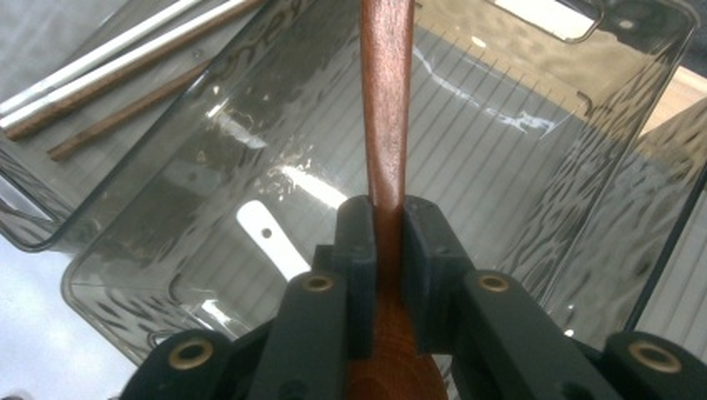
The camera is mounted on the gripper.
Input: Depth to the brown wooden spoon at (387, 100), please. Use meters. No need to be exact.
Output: 0.09 m
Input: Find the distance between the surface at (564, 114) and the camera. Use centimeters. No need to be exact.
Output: 24 cm
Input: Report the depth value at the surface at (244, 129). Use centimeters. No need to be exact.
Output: 20 cm
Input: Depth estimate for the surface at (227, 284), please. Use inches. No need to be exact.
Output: 8 in
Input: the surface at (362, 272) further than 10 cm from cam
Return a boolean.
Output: false
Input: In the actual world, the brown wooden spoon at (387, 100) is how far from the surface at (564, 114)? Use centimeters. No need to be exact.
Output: 20 cm
